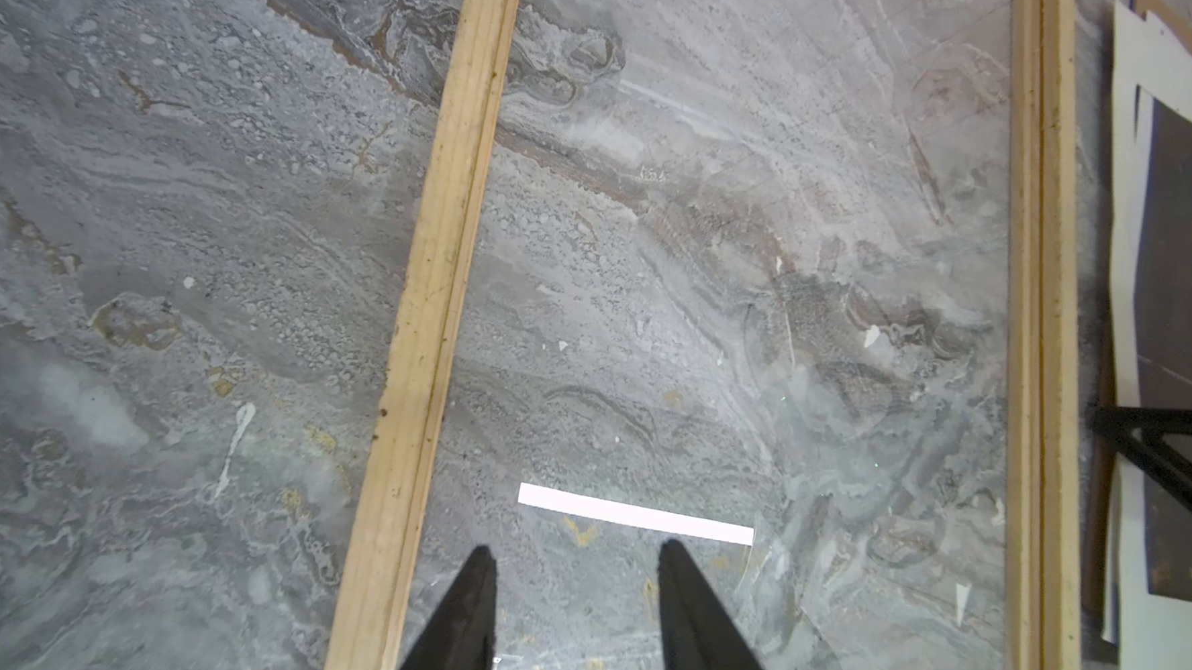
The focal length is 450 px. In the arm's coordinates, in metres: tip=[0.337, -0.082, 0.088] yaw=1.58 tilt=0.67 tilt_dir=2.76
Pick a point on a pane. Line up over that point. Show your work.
Pane: at (734, 330)
Where the gripper would land: (511, 489)
Error right in the image: about 0.099 m
Error up in the image: about 0.057 m
Image right, in the arm's axes = (cos(yaw), sin(yaw)) = (cos(1.58), sin(1.58)) = (-0.009, 1.000)
Image up, in the arm's axes = (-sin(yaw), cos(yaw)) = (-1.000, -0.009)
Move = error right * image right + error up * image up = 0.099 * (-0.009, 1.000) + 0.057 * (-1.000, -0.009) = (-0.058, 0.098) m
Target = tip + move = (0.337, -0.082) + (-0.058, 0.098) = (0.279, 0.016) m
Distance to move = sqrt((-0.058)^2 + 0.098^2) = 0.114 m
Already lined up (within 0.02 m)? 0.114 >= 0.02, so no
